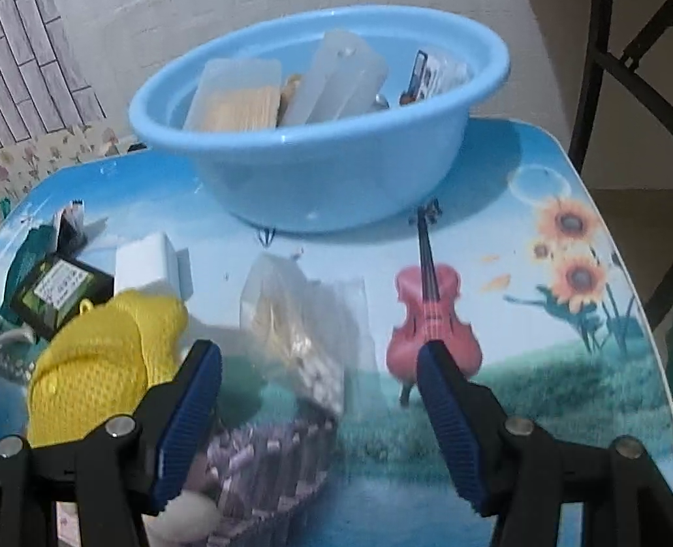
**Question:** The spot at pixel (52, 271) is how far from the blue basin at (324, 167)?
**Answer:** 20.8 cm

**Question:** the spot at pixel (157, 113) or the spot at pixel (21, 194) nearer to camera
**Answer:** the spot at pixel (157, 113)

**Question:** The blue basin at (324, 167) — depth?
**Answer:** 18.9 cm

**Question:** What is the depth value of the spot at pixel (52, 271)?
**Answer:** 23.4 cm

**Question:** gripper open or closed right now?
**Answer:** open

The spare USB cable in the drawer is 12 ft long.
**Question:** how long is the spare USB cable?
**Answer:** 12 ft

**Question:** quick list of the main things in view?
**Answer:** basin with items, clear plastic bag, yellow mesh item, white block, dark box

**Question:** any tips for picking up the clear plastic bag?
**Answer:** pinch gently, it's thin and crinkly

